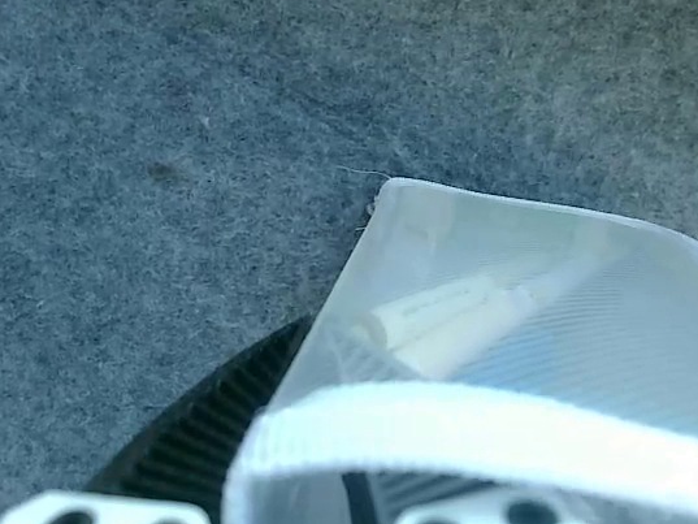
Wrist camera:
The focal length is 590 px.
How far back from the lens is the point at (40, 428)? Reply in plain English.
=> The z-distance from the camera to the point at (40, 428) is 23.2 cm.
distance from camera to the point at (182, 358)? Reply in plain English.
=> Along the camera's viewing axis, the point at (182, 358) is 23.2 cm out.
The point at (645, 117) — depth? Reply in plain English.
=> Along the camera's viewing axis, the point at (645, 117) is 23.2 cm out.
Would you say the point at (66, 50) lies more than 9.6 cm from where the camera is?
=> Yes.
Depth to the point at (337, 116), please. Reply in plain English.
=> From the viewpoint of this photo, the point at (337, 116) is 22.9 cm away.
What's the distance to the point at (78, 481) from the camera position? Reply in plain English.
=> Looking through the camera, the point at (78, 481) is about 23.3 cm away.
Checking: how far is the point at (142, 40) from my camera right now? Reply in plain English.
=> Measured from the camera, the point at (142, 40) is 22.7 cm away.
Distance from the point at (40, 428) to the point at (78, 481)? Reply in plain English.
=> The point at (40, 428) lies at a distance from the point at (78, 481) of about 2.6 cm.
